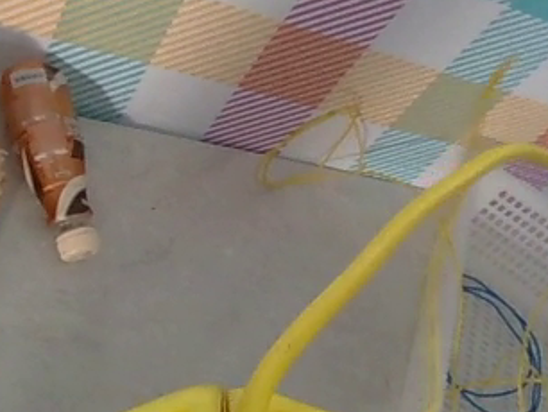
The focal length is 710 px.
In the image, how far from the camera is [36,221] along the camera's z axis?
1.849 feet

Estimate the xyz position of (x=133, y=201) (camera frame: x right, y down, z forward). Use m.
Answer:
(-0.126, -0.004, 0.622)

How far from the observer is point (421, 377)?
0.630 metres

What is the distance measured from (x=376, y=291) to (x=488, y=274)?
15.7 cm

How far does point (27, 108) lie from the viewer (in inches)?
21.58

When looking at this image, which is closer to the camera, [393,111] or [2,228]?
[2,228]

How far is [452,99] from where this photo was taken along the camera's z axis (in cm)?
71.2

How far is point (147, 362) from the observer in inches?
21.68

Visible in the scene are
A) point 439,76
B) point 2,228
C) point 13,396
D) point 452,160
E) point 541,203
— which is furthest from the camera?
point 452,160

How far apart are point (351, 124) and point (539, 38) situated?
192 mm

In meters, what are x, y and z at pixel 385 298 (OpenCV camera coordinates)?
(0.109, 0.090, 0.713)

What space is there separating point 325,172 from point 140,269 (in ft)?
0.857

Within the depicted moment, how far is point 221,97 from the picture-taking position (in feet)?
2.167

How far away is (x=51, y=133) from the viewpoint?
548 millimetres

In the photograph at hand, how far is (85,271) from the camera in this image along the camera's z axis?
563mm

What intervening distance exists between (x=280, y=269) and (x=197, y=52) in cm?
21.5

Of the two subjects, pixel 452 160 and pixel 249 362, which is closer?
pixel 249 362

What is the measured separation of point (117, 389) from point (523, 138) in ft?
1.684

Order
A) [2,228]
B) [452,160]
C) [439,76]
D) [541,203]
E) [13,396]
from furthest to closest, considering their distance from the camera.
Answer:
1. [452,160]
2. [541,203]
3. [439,76]
4. [2,228]
5. [13,396]

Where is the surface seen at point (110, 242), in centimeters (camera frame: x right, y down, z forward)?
(-13.9, 3.1, 58.8)

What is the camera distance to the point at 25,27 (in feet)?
1.820

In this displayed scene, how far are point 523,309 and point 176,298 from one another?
1.348 ft

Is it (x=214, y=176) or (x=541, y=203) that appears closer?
(x=214, y=176)
